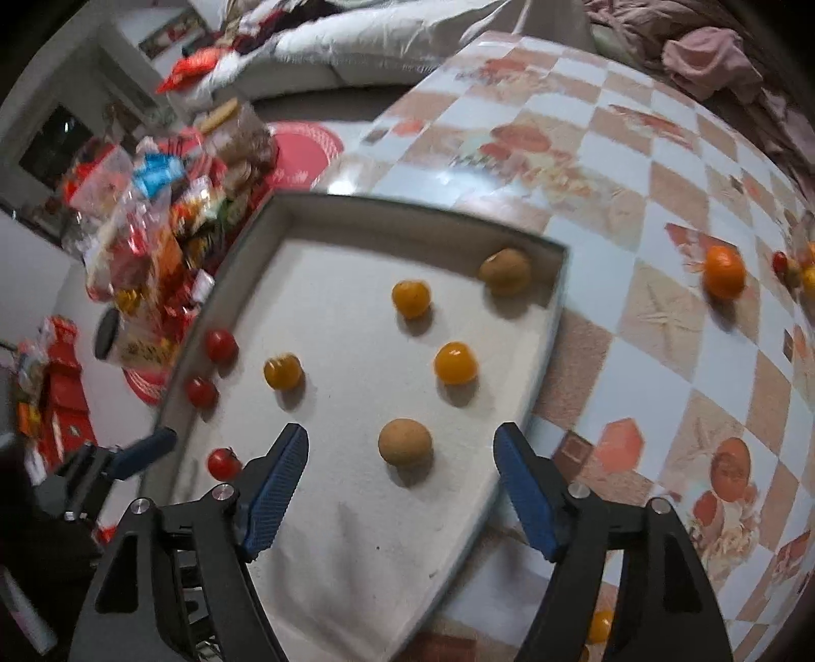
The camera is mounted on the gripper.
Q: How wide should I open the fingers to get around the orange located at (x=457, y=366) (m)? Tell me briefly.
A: About 0.020 metres.
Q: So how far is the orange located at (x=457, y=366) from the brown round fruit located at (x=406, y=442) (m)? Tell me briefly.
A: Close to 0.043 metres.
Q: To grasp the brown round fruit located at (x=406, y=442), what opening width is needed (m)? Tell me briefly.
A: The brown round fruit located at (x=406, y=442): about 0.025 metres.
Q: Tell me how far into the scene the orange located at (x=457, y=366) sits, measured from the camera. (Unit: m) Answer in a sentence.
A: Its depth is about 0.149 metres.
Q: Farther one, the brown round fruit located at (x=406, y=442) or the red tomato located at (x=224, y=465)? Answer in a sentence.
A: It would be the red tomato.
